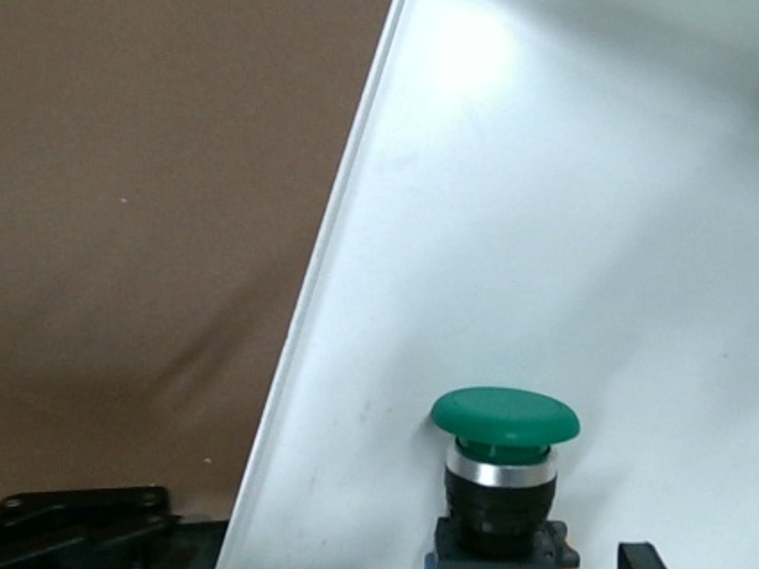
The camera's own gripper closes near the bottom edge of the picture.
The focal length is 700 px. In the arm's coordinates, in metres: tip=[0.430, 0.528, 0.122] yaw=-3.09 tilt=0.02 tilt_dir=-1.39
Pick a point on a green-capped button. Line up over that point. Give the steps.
Green-capped button: at (500, 426)
Spot straight below the gripper: (421, 493)
Error right in the picture ≈ 0.022 m
Error up in the picture ≈ 0.026 m
Picture right, in the arm's axes = (cos(yaw), sin(yaw)) = (cos(-3.09), sin(-3.09)) = (-0.999, -0.052)
Picture up, in the arm's axes = (-sin(yaw), cos(yaw)) = (0.052, -0.999)
Move = error right × picture right + error up × picture up = 0.022 × (-0.999, -0.052) + 0.026 × (0.052, -0.999) = (-0.021, -0.027) m
Goal = tip + move = (0.430, 0.528) + (-0.021, -0.027) = (0.409, 0.501) m
Distance to move = √((-0.021)² + (-0.027)²) = 0.034 m
Lined up already (within 0.02 m)? 0.034 ≥ 0.02, so no
